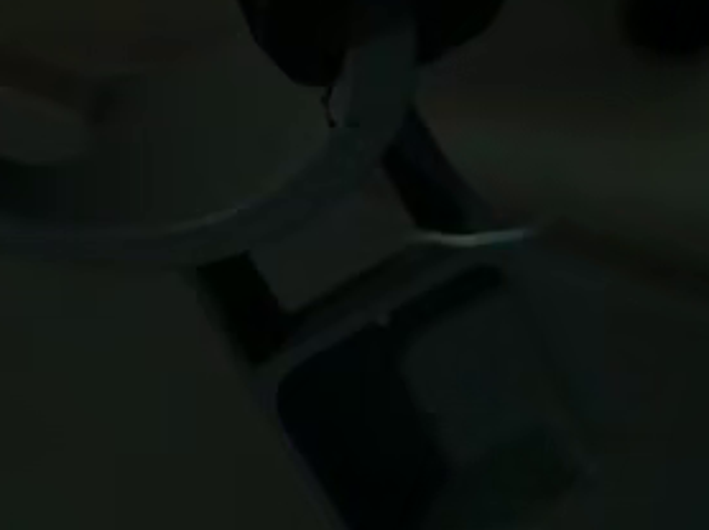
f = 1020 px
Input: Who is nearer to the camera, pixel (467, 205) or pixel (373, 42)? Answer in a sentence.
Output: The closer one is pixel (373, 42).
Input: Pixel (406, 39) — depth, in inches? No need to be exact. Tell me briefly.
Output: Close to 4 in.
Input: i need the depth for pixel (44, 243)
[inches] No need to be exact. Tell me briefly.
Output: 4 in, roughly.
Input: Pixel (383, 52) is less than 8 in from camera, true? Reply YES or NO.
Output: YES
Input: Check: pixel (365, 3) nearer than 7 in to camera? Reply YES or NO.
Output: YES
